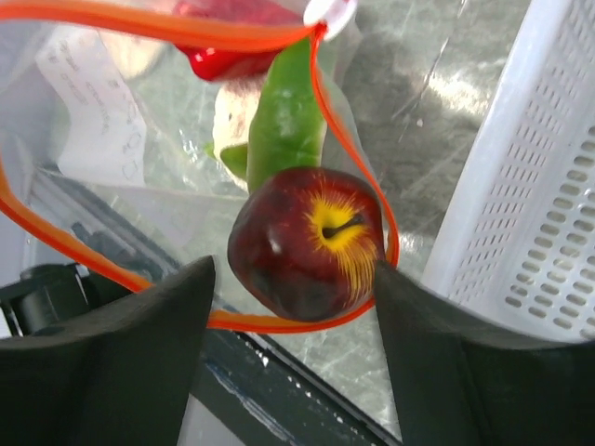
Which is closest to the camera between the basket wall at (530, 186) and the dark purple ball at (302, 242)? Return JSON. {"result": "dark purple ball"}
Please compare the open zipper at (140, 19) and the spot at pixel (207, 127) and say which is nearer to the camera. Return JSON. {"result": "open zipper at (140, 19)"}
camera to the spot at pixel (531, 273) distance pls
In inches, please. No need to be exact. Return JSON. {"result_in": 10}
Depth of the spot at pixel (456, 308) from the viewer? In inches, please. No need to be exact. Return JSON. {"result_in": 4}
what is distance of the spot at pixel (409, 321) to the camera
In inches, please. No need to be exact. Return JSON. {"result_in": 4}
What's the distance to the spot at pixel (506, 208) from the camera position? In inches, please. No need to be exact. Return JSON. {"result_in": 8}
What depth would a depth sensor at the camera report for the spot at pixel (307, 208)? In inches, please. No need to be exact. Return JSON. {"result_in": 6}
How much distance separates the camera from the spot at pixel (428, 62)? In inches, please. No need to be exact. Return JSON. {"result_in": 11}
